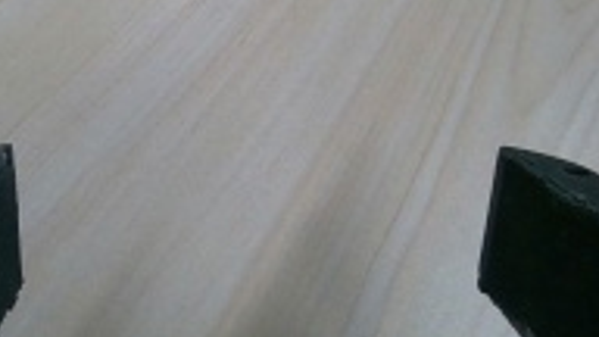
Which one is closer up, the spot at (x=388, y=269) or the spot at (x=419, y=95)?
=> The spot at (x=388, y=269)
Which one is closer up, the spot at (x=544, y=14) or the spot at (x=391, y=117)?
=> The spot at (x=391, y=117)
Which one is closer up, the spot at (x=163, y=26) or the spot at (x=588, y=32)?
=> The spot at (x=163, y=26)
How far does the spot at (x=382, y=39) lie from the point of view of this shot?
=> 17.6 centimeters
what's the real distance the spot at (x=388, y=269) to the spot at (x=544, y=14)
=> 9.1 centimeters
